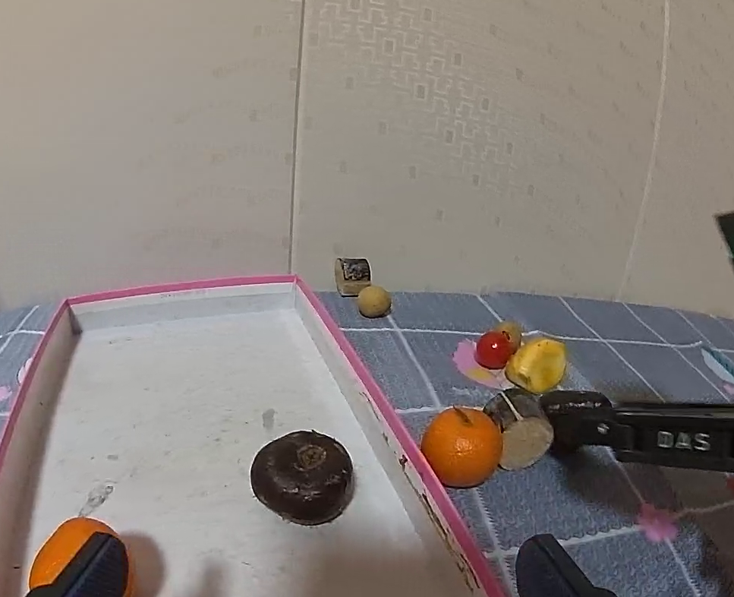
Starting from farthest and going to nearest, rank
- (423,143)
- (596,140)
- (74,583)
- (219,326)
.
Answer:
(596,140)
(423,143)
(219,326)
(74,583)

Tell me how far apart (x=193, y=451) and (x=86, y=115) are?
0.990ft

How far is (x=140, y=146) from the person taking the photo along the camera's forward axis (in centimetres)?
34.9

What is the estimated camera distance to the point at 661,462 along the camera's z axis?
0.483 feet

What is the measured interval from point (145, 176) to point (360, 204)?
190 millimetres

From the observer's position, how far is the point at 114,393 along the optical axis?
0.252 meters

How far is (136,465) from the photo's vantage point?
0.653ft

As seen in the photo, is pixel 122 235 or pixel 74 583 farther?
pixel 122 235

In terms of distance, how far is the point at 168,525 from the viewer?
168 mm

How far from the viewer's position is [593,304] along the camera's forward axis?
0.492 meters

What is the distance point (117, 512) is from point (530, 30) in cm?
49.6

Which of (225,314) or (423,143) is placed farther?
(423,143)

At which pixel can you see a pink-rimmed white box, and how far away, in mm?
(466,557), 148 mm

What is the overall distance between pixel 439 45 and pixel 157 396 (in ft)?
1.197

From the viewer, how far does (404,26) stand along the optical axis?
360 mm

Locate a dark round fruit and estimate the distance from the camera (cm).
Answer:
(303, 478), 17.8 cm

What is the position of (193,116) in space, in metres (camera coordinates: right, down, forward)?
(-0.137, -0.159, 0.352)

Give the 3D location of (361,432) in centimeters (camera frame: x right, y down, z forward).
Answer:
(-0.2, 7.2, 24.5)

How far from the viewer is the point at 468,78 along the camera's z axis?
0.391 meters

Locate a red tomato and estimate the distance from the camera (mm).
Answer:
[493,349], 325 mm

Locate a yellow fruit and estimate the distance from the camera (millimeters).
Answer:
[536,364], 306 millimeters
